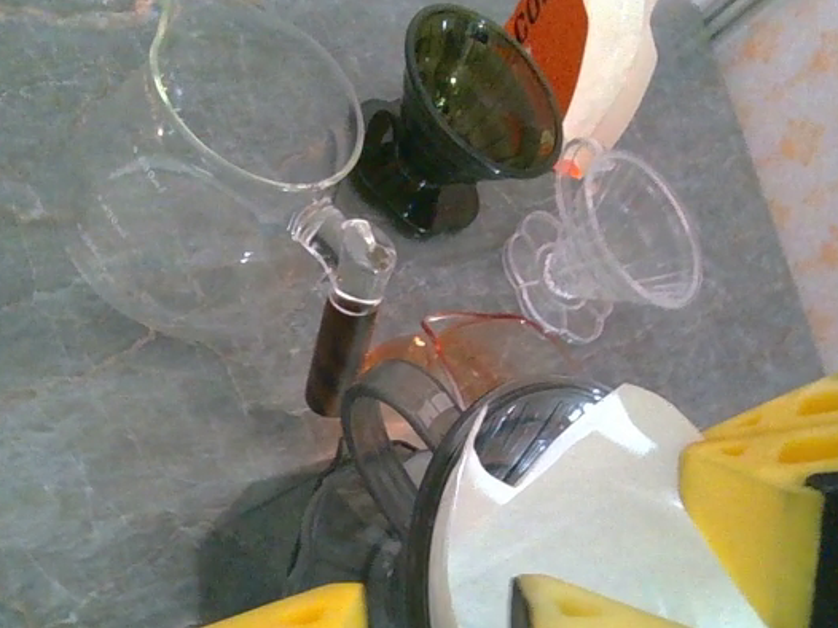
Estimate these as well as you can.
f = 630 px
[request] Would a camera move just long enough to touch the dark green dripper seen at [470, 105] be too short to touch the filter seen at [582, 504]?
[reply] No
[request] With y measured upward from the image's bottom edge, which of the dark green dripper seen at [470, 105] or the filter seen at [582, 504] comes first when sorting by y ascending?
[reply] The filter
